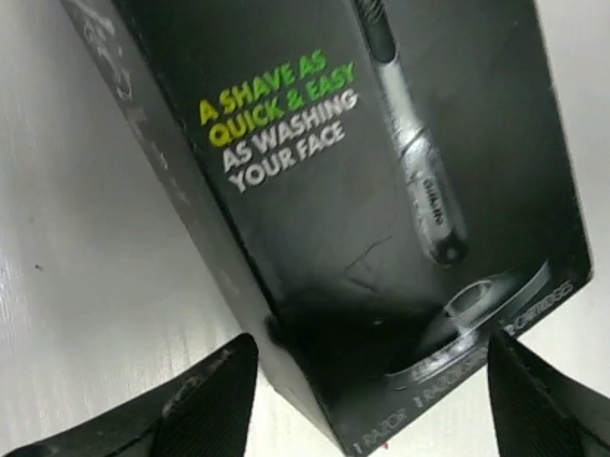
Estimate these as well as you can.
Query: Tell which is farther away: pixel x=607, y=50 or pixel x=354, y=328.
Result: Pixel x=607, y=50.
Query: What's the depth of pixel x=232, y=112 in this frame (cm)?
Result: Around 11.7 cm.
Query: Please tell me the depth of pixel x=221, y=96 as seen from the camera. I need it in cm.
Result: Around 11.5 cm.
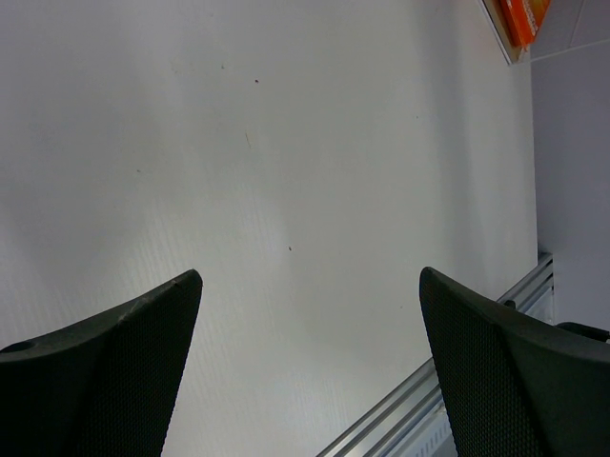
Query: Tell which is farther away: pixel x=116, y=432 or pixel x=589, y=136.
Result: Pixel x=589, y=136.
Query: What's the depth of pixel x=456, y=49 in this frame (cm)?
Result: Around 47.0 cm.
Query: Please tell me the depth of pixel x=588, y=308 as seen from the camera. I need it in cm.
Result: Around 73.2 cm.
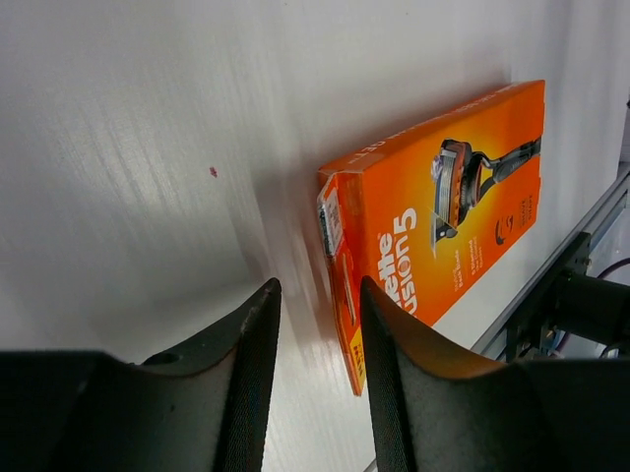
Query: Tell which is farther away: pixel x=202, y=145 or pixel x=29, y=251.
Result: Pixel x=202, y=145.
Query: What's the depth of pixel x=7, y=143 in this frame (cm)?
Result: Around 9.3 cm.
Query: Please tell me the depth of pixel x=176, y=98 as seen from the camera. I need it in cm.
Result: Around 11.7 cm.
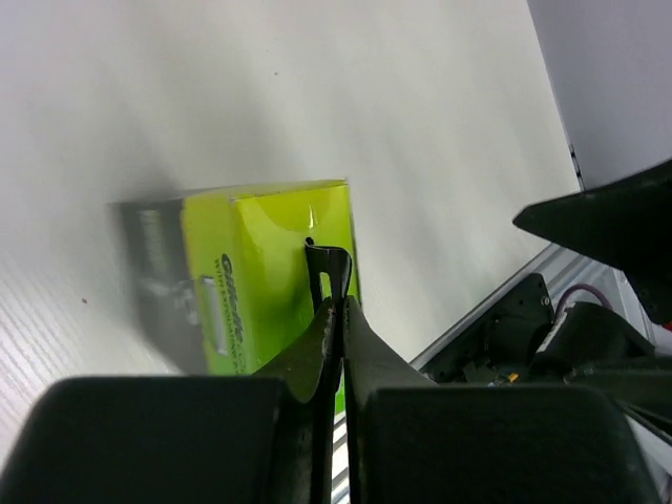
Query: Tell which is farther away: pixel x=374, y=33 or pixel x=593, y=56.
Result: Pixel x=593, y=56.
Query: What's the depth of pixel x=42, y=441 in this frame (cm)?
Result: Around 3.1 cm.
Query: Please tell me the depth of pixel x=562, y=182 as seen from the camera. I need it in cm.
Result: Around 53.3 cm.
